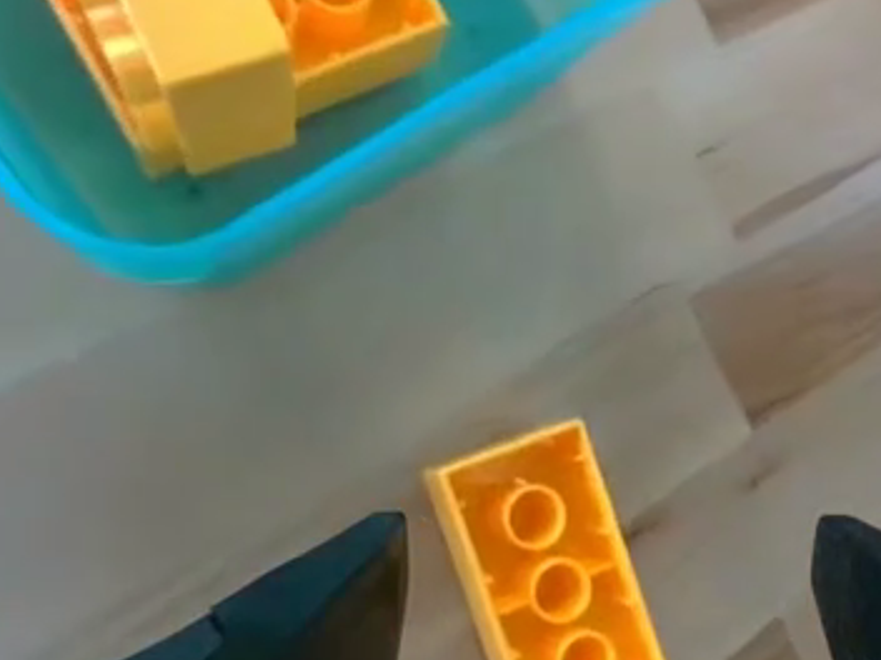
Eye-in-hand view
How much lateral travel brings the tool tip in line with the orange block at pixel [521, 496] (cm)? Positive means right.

-1.6

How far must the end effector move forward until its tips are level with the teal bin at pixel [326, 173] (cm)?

1.8

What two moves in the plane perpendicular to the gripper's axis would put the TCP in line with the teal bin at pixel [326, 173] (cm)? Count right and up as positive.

(-4.1, 4.9)

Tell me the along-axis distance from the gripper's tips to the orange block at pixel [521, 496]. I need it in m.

0.054

